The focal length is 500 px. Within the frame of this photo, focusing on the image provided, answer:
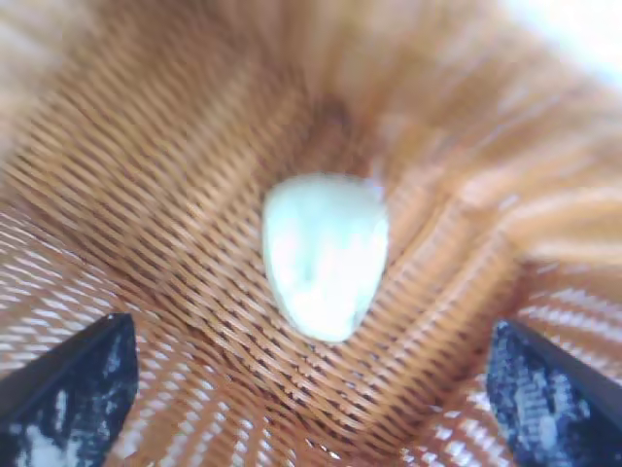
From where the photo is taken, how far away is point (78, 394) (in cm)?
9.4

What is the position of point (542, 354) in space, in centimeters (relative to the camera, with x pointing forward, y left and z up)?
(10.0, -4.5, -2.6)

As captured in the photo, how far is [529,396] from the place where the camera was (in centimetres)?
10.4

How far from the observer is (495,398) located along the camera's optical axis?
11.9 centimetres

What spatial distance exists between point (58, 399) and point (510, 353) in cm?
9.1

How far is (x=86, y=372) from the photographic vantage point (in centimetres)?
9.7

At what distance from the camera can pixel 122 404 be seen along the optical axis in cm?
11.4

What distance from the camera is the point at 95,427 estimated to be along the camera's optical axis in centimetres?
10.2

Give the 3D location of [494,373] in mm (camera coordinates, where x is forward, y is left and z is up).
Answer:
(120, -43, -36)

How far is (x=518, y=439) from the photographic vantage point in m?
0.108

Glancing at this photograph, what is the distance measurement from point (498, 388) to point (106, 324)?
3.54 inches

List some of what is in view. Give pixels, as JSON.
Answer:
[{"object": "pale pastry", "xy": [326, 253]}]

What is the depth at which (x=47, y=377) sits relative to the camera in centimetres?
8.7
